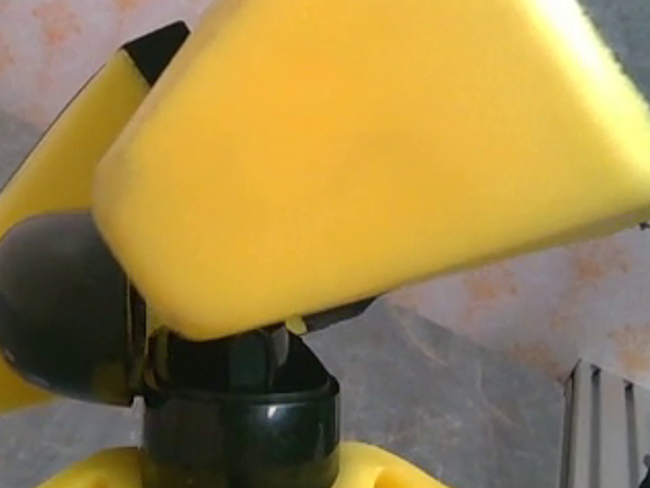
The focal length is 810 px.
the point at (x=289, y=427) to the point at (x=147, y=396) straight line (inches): 0.6
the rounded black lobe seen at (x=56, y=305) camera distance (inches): 3.0
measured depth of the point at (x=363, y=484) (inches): 3.2
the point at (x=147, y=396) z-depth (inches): 3.1
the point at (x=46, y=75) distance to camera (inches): 32.7
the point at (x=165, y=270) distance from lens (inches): 2.3
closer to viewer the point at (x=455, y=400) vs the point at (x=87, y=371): point at (x=87, y=371)
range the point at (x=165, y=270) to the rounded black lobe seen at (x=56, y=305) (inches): 0.9
